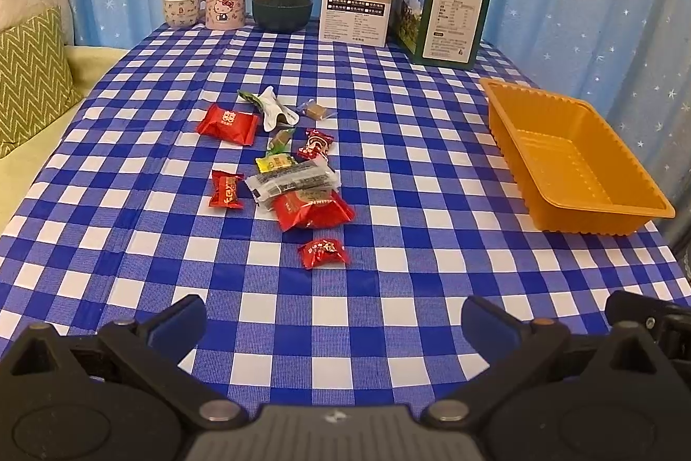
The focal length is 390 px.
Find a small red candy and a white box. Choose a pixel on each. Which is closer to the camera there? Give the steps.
Small red candy: at (323, 253), depth ≈ 32.2 cm
White box: at (359, 3), depth ≈ 67.3 cm
Comparison: 32.2 < 67.3
Closer to the camera: small red candy
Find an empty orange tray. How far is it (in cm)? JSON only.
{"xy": [602, 213], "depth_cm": 35.0}
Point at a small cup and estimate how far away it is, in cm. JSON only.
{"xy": [182, 9], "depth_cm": 70.5}
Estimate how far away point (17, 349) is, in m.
0.065
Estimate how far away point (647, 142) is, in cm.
91.1
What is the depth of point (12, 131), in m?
0.881
